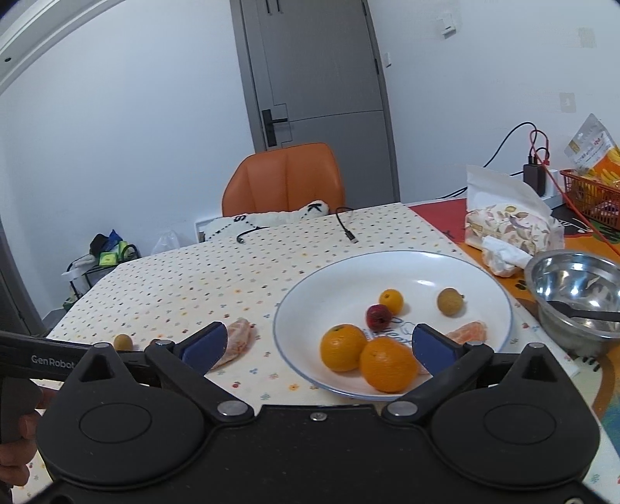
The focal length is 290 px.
Query: Give the depth of the white plate at 457,268 relative to the camera. In mm, please. Reply in plain English.
Result: Looks like 279 millimeters.
Query: Measure the white plate at 457,268 to the point at 124,232, straight line. In mm, please. Reply in plain English.
Result: Somewhere around 2141 millimeters.
Query: Which is the closer of the two, the point at 448,94 or the point at 124,232? Reply in plain English.
Result: The point at 448,94 is closest.
